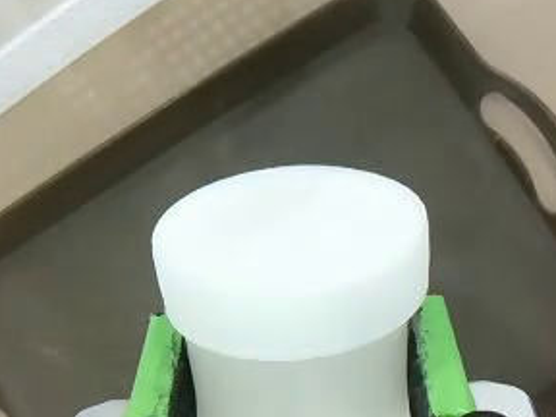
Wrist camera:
The distance between the lens and the point at [232, 246] is 125 millimeters.
The distance between the lens and the tray at [41, 292] is 436 millimeters.
The tray at [41, 292] and the point at [381, 103] are 249 millimeters apart.
Looking through the camera, the flask at [290, 251] is about 122 millimeters away.
Weighing the point at [261, 201] against the point at [381, 103] for camera distance, the nearer is the point at [261, 201].
